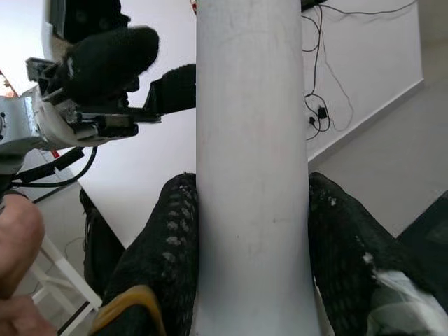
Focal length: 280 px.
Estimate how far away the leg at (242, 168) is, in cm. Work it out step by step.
Real size ≈ 3.3 cm
Opposite edges: (196, 168), (307, 168)
Size in the image = 307 − 196 = 111 px
Depth = focal length × real size ÷ size in the image = 280 × 3.3 ÷ 111 = 8.3 cm
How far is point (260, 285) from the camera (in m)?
0.08
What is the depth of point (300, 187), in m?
0.08
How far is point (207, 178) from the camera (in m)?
0.08
